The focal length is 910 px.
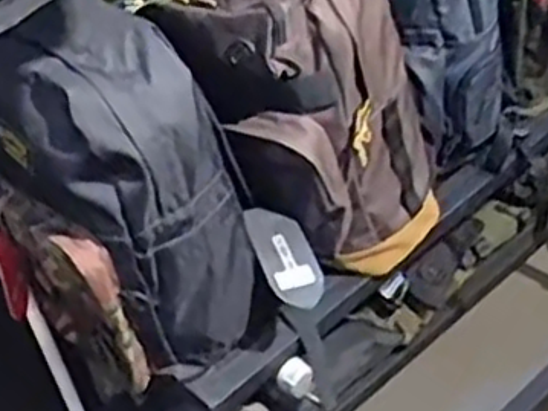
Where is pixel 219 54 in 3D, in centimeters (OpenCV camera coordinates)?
(-6.0, -16.6, 99.3)

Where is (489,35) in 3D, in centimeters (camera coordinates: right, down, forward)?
(27.8, -22.0, 120.1)

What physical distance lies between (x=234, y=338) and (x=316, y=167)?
0.218 m

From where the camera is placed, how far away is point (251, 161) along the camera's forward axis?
1052 mm

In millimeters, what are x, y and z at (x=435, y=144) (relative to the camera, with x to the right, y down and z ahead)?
(205, -79, 1185)

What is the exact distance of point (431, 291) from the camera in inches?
58.36

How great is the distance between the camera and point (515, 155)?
128.4cm

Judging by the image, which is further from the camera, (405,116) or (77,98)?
(405,116)

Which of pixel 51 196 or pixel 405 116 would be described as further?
pixel 405 116

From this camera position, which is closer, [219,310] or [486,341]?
[219,310]

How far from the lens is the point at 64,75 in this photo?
2.883 ft

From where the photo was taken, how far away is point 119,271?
95.5 cm

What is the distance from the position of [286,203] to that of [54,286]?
28.7cm

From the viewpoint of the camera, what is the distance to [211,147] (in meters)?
0.951

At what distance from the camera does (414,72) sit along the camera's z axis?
1148mm

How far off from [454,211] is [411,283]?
9.97 inches

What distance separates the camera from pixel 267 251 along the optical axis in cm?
104.7

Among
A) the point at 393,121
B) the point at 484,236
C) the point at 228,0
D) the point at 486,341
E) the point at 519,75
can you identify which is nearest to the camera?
the point at 228,0

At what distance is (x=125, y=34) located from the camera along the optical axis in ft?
2.982

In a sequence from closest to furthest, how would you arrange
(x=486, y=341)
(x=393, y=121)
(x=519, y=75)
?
(x=393, y=121) < (x=519, y=75) < (x=486, y=341)

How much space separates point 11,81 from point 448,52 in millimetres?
552

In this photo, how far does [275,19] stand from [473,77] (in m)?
0.362

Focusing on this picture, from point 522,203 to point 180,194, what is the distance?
0.863m
